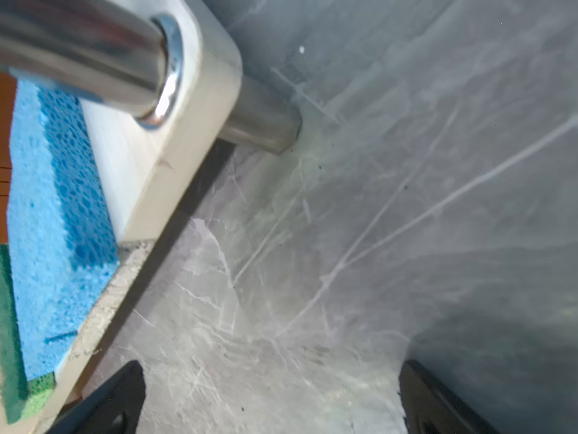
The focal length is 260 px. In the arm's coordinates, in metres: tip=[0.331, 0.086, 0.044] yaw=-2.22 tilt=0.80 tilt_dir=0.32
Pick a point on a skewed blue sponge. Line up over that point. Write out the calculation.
Skewed blue sponge: at (61, 236)
Spot straight below the gripper: (322, 340)
Error right in the image ≈ -0.062 m
Error up in the image ≈ 0.047 m
Image right, in the arm's axes = (cos(yaw), sin(yaw)) = (cos(-2.22), sin(-2.22)) = (-0.605, -0.797)
Image up, in the arm's axes = (-sin(yaw), cos(yaw)) = (0.797, -0.605)
Move = error right × image right + error up × image up = -0.062 × (-0.605, -0.797) + 0.047 × (0.797, -0.605) = (0.075, 0.021) m
Goal = tip + move = (0.331, 0.086) + (0.075, 0.021) = (0.406, 0.107) m
Length of the move = √(0.075² + 0.021²) = 0.078 m
Lined up before the move (within 0.02 m)? 0.078 ≥ 0.02, so no
